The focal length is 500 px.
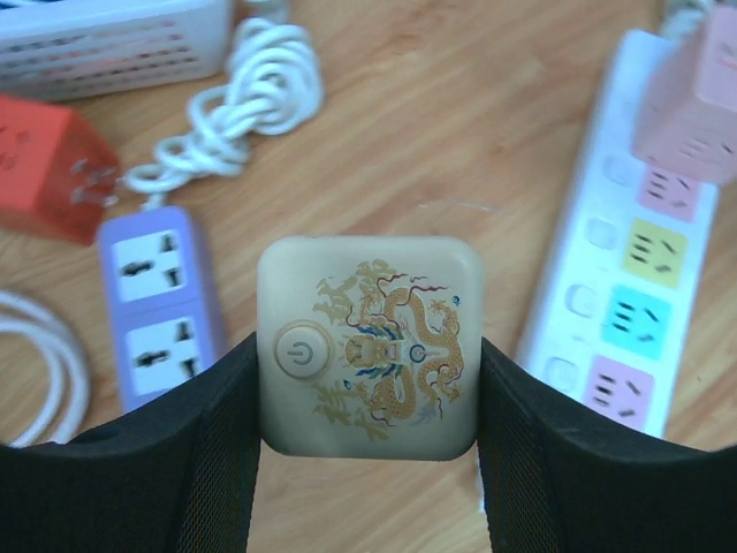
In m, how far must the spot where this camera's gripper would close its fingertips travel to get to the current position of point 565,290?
0.159

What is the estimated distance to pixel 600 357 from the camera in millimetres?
258

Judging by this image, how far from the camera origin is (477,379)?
0.121 m

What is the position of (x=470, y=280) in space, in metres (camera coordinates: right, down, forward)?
(0.025, 0.001, 0.121)

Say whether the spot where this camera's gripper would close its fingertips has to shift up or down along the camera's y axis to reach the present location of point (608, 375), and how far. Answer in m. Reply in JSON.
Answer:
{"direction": "down", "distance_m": 0.031}

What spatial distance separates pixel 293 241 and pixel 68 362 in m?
0.209

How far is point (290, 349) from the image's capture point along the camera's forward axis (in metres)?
0.123

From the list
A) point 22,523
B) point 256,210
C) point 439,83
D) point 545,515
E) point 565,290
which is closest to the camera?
point 22,523

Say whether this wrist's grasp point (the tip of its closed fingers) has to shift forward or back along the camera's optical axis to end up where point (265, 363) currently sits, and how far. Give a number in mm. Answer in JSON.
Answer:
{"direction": "back", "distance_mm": 27}

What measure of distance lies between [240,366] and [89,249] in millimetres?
233

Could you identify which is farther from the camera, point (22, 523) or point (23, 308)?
point (23, 308)

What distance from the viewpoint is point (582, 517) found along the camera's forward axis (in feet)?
0.206

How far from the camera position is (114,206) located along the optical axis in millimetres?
305

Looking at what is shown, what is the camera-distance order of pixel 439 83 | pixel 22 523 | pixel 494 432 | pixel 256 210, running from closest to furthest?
pixel 22 523
pixel 494 432
pixel 256 210
pixel 439 83

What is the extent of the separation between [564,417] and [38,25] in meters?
0.256

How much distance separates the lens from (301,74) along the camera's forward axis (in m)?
0.299

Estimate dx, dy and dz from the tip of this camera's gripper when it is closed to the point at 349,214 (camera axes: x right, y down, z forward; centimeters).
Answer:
(-1.3, -5.8, 15.9)

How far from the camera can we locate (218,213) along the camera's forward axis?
30.6cm

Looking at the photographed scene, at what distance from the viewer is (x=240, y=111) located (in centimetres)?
28.2

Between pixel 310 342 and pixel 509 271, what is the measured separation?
0.676 feet

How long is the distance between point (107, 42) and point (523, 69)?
25.4 cm

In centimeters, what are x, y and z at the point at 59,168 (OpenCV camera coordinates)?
(-15.8, -5.5, 25.5)

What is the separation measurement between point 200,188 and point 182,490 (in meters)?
0.264

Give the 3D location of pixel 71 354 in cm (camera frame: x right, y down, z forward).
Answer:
(-16.2, 4.2, 27.1)

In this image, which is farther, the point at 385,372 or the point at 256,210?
the point at 256,210

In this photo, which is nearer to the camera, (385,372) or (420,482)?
(385,372)

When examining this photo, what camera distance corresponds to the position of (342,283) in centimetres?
12.4
